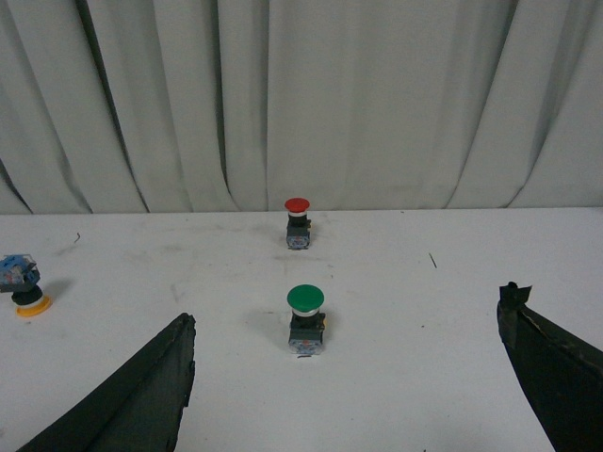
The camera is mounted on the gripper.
[INFO] end effector to the cap at pixel (304, 297) axial (inches): 8.9
[INFO] the cap at pixel (304, 297) offset from gripper (L/R) (inches): 0.2 left
